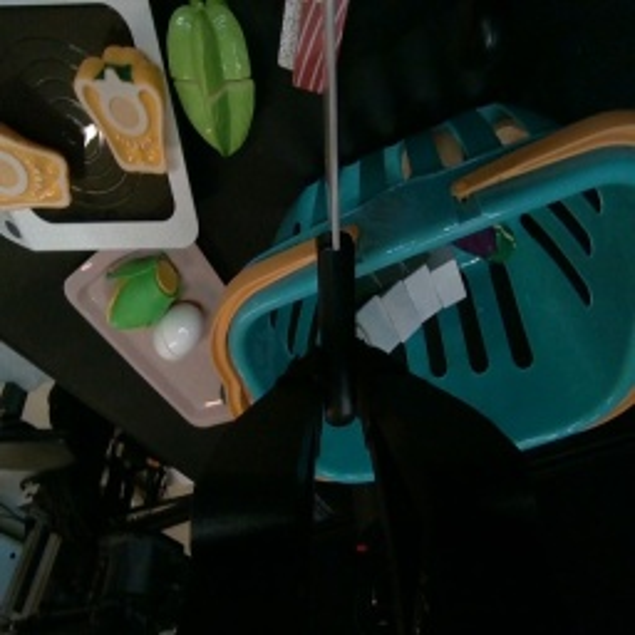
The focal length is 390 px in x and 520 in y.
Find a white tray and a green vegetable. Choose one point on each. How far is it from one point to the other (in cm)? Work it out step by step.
White tray: at (75, 130), depth ≈ 26.7 cm
Green vegetable: at (209, 70), depth ≈ 23.6 cm
Gap in the image plane ≈ 10.3 cm
Depth gap = 26.7 − 23.6 = 3.1 cm
Total distance = √(gap in the image plane² + depth gap²) = √(10.3² + 3.1²) = 10.8 cm
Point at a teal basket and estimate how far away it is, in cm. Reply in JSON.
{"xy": [509, 298], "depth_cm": 33.7}
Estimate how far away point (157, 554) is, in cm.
73.3
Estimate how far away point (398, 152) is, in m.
0.280
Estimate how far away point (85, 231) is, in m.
0.316
